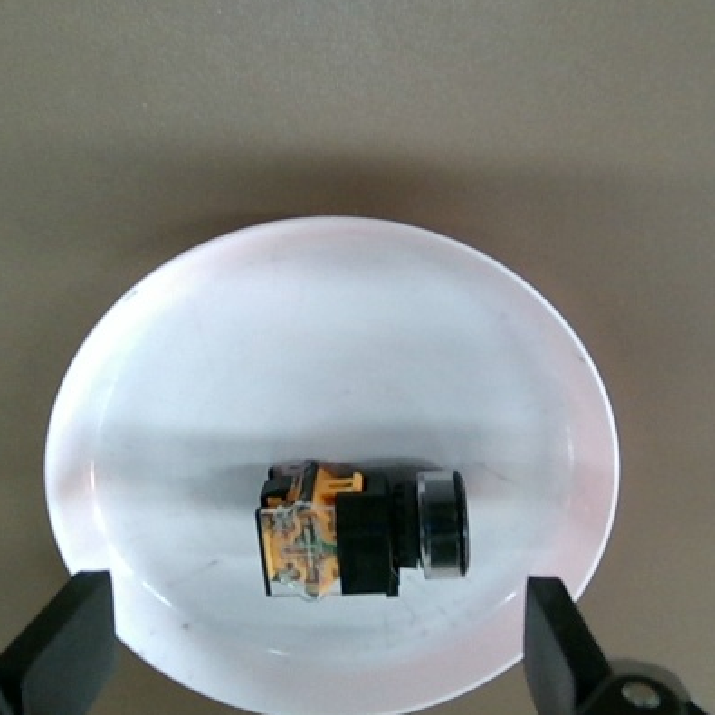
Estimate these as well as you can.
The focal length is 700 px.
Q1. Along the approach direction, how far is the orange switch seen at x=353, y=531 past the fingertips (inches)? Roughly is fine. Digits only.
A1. 2

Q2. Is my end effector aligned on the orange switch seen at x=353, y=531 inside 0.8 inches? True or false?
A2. True

